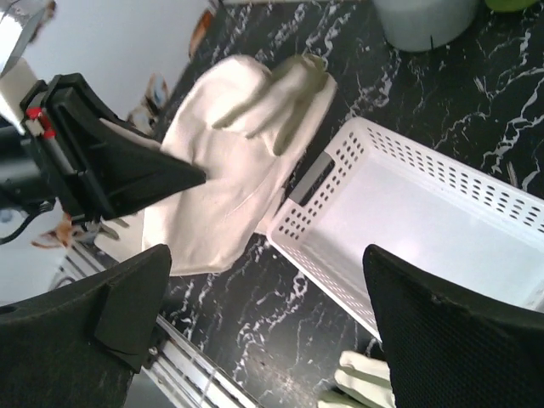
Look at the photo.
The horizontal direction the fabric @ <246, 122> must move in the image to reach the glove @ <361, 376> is right.
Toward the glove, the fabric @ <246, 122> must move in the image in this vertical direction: down.
